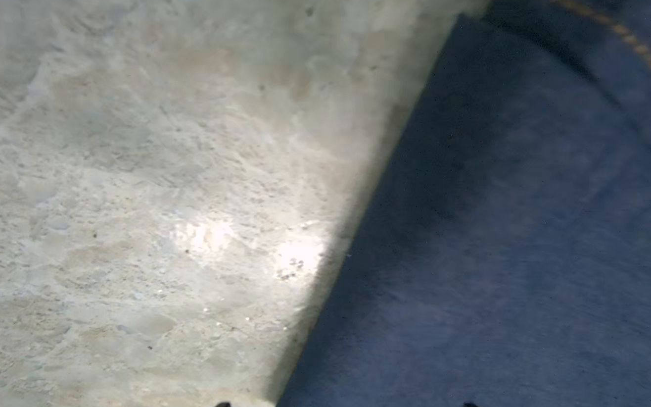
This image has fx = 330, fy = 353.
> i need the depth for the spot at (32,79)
approximately 10.9 cm
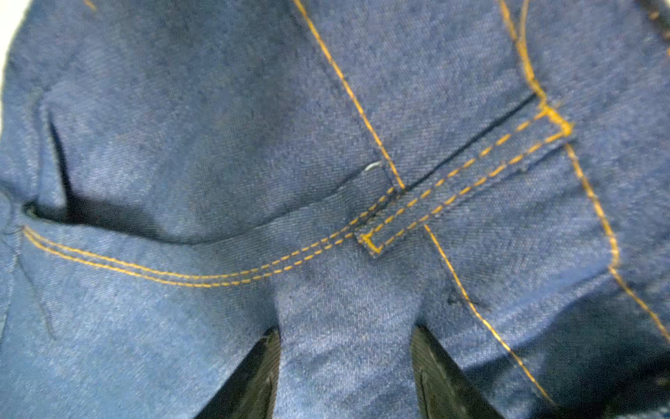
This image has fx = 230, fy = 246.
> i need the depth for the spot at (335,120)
approximately 7.9 cm
